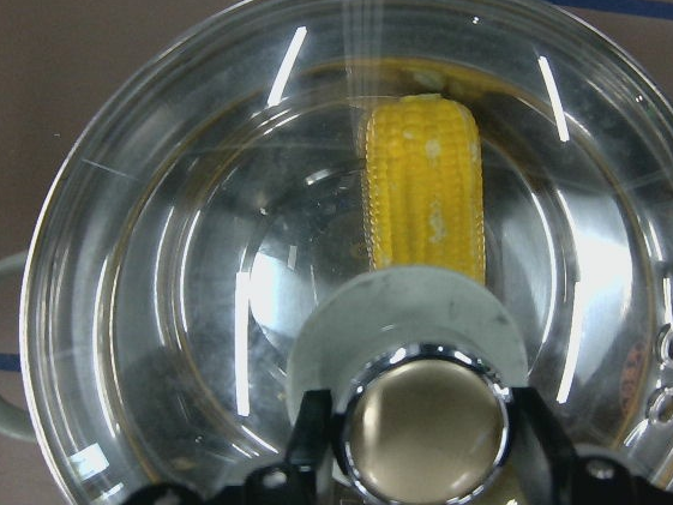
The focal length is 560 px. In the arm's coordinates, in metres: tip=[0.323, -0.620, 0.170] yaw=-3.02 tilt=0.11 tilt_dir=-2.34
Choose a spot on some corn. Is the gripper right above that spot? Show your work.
Corn: pixel (424, 217)
Where the gripper would land: (421, 417)
Gap right in the image ≈ 0.014 m
Gap up in the image ≈ 0.055 m
Image right, in the arm's axes = (cos(yaw), sin(yaw)) = (cos(-3.02), sin(-3.02)) = (-0.993, -0.121)
Image up, in the arm's axes = (-sin(yaw), cos(yaw)) = (0.121, -0.993)
Move = gap right * image right + gap up * image up = 0.014 * (-0.993, -0.121) + 0.055 * (0.121, -0.993) = (-0.007, -0.056) m
Target = tip + move = (0.323, -0.620) + (-0.007, -0.056) = (0.316, -0.676) m
Length of the move = sqrt((-0.007)^2 + (-0.056)^2) = 0.056 m
Lined up (within 0.02 m)? 0.056 >= 0.02, so no
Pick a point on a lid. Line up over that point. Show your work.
Lid: pixel (200, 222)
Where the gripper would land: (421, 417)
Gap right in the image ≈ -0.078 m
Gap up in the image ≈ 0.055 m
Image right, in the arm's axes = (cos(yaw), sin(yaw)) = (cos(-3.02), sin(-3.02)) = (-0.993, -0.121)
Image up, in the arm's axes = (-sin(yaw), cos(yaw)) = (0.121, -0.993)
Move = gap right * image right + gap up * image up = -0.078 * (-0.993, -0.121) + 0.055 * (0.121, -0.993) = (0.084, -0.045) m
Target = tip + move = (0.323, -0.620) + (0.084, -0.045) = (0.407, -0.665) m
Length of the move = sqrt(0.084^2 + (-0.045)^2) = 0.095 m
Lined up before the move (within 0.02 m)? 0.095 >= 0.02, so no
